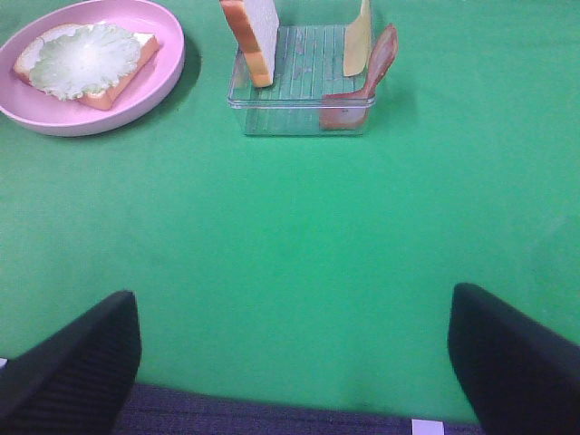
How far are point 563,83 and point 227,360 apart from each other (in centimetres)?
40.1

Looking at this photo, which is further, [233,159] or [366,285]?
[233,159]

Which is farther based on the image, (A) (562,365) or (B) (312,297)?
(B) (312,297)

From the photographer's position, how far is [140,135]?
1.480 ft

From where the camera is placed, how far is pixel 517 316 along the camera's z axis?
0.323 ft

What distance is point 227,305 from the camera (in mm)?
344

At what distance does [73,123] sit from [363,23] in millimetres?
306

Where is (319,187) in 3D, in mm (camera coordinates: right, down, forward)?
(26, -13, 398)

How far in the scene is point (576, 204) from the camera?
36.6 cm

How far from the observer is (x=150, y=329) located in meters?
0.340

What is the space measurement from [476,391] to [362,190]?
0.949 feet

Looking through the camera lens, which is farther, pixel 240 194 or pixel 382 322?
pixel 240 194

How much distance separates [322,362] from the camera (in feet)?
1.035

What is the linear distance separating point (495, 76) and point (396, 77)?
9.6 centimetres

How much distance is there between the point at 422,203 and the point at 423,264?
0.184 ft

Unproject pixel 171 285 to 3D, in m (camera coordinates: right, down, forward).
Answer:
(-0.093, 0.066, 0.358)

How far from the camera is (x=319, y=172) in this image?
407 millimetres

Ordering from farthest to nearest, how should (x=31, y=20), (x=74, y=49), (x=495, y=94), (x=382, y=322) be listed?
(x=31, y=20) > (x=74, y=49) > (x=495, y=94) > (x=382, y=322)

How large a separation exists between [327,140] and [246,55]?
0.114 meters

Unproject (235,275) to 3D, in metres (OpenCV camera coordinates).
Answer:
(-0.043, 0.059, 0.357)

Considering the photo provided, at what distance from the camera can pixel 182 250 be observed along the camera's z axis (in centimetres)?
37.4

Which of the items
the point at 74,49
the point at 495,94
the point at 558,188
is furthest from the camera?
the point at 74,49

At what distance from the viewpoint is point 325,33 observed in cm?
51.3
